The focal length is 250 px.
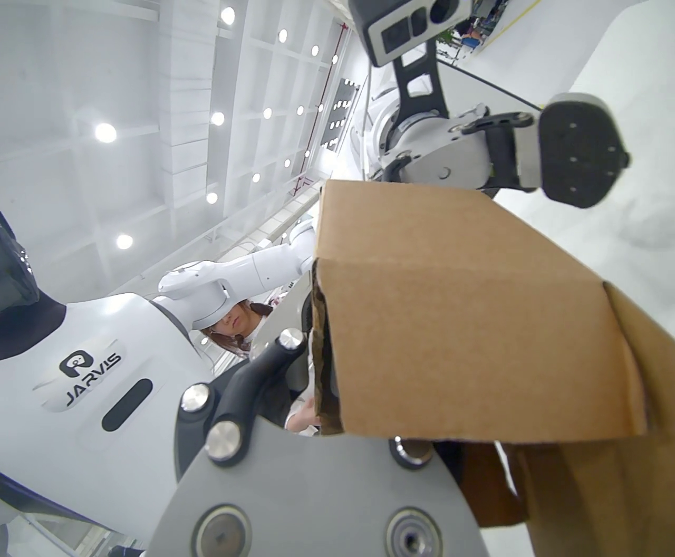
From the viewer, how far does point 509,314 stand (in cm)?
6.3

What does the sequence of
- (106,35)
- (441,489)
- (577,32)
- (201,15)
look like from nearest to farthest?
(441,489)
(577,32)
(106,35)
(201,15)

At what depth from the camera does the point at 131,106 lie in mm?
3133

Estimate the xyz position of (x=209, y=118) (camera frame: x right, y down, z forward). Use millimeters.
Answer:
(-2152, -2434, 4218)

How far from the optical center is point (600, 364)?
5.4 cm

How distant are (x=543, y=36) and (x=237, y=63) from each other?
413.5 centimetres

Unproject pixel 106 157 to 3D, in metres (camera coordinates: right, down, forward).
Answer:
(-3.032, -1.358, 3.153)

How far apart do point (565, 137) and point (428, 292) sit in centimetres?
12.4

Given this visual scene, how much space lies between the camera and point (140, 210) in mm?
3952

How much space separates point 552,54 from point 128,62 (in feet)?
13.855

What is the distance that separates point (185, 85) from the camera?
3.538 meters

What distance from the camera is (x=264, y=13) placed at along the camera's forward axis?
12.420 ft

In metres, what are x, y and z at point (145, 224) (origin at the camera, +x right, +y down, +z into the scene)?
(-3.148, -0.597, 4.066)

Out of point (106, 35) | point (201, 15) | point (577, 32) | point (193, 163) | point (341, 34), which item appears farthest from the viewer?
point (341, 34)

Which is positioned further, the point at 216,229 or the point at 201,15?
the point at 216,229

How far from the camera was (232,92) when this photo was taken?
4104 millimetres

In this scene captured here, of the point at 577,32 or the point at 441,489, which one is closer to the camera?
the point at 441,489

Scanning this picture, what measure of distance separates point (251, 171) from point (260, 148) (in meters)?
0.505

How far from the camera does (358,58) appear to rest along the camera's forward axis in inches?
199.16

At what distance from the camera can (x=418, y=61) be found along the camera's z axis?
0.609 ft

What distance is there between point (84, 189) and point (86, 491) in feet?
13.967

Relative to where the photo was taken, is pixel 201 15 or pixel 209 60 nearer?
pixel 201 15

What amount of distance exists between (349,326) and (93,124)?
4360mm
